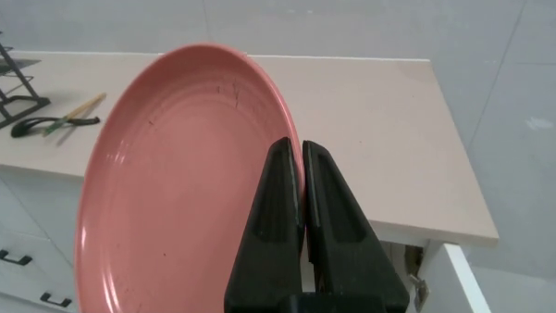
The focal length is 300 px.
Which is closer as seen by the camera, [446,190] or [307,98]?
[446,190]

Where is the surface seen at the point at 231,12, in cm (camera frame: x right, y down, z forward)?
(-12.9, -40.1, 84.1)

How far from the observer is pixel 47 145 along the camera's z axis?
1.959ft

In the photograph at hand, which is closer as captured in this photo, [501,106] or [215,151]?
[215,151]

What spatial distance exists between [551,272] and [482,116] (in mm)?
720

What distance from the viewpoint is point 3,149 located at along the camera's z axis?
23.54 inches

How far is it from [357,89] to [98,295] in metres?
0.637

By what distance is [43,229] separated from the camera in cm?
63.3

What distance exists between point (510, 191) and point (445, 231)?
765mm

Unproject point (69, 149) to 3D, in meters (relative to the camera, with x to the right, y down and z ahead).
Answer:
(-0.406, -0.013, 0.581)

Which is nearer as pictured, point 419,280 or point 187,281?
point 187,281

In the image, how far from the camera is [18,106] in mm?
760

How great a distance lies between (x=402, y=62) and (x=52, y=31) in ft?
3.752

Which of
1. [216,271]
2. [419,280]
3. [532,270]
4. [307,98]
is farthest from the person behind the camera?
[532,270]

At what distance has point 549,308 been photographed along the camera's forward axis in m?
1.042

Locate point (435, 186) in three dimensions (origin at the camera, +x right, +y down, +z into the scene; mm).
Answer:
(232, 45, 447)

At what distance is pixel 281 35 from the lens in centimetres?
84.4

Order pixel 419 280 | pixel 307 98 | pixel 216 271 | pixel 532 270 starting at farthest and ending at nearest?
pixel 532 270
pixel 307 98
pixel 419 280
pixel 216 271

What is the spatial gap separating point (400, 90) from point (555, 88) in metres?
0.429

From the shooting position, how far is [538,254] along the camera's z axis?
3.464 feet

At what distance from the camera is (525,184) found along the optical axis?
0.922m

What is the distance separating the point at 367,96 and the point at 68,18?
99.5 cm

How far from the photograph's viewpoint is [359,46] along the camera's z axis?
2.659 ft
